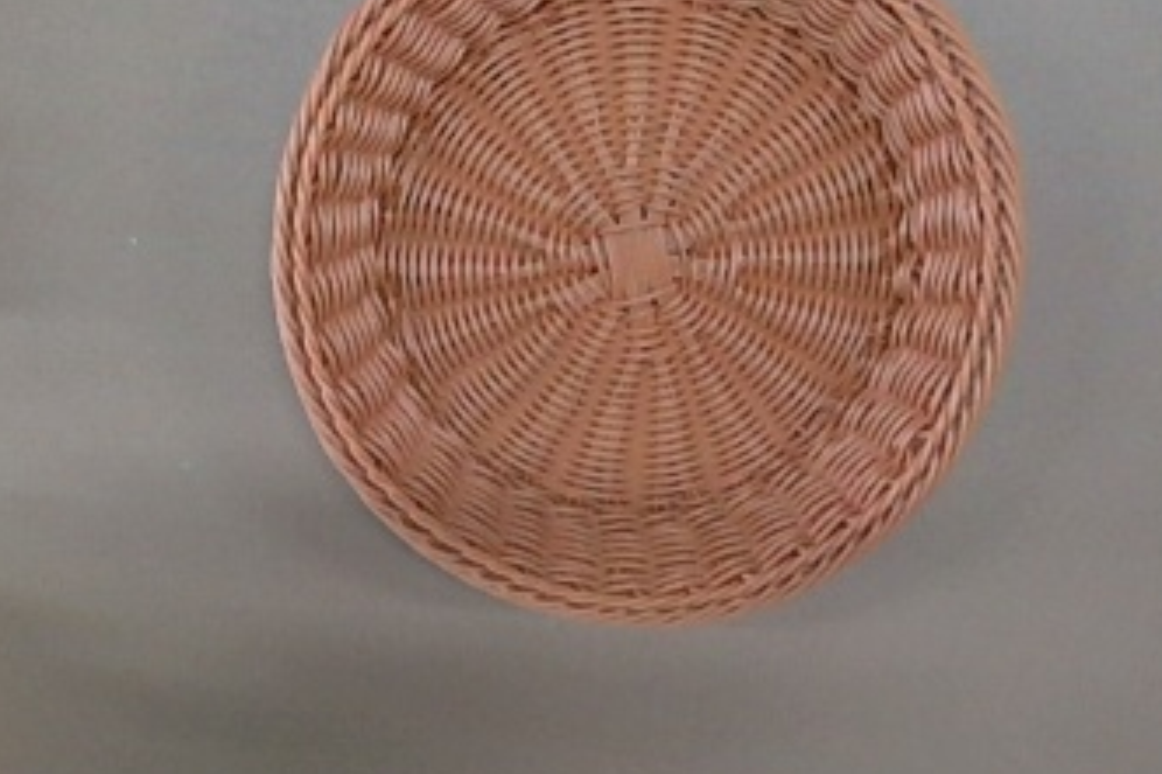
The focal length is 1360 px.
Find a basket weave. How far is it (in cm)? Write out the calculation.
Pixel: (649, 250)
Endpoints: (274, 245), (1020, 245)
Size in the image = 1020 - 274 = 746 px
True size ~ 29.1 cm
Distance from the camera = focal length * true size / size in the image = 1360 * 29.1 / 746 = 53.1 cm
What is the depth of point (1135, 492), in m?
0.60
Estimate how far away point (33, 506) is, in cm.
61.7
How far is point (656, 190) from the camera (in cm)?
56.6
